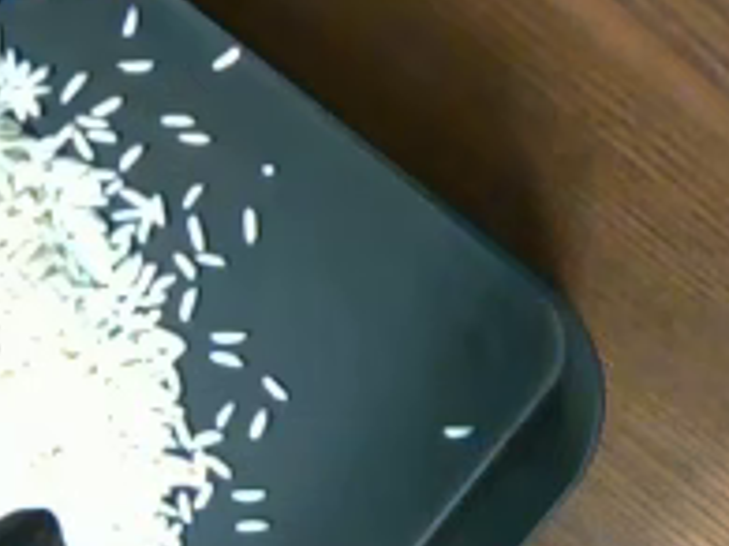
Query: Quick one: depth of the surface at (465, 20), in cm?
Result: About 24.5 centimeters.
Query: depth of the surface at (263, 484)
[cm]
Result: About 26.3 centimeters.
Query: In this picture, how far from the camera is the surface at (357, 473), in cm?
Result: About 25.8 centimeters.
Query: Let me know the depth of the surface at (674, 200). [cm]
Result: About 24.0 centimeters.
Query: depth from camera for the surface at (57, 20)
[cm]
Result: About 25.8 centimeters.
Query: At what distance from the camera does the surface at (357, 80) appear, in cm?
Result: About 25.2 centimeters.
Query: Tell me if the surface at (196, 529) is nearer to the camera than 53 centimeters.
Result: Yes.
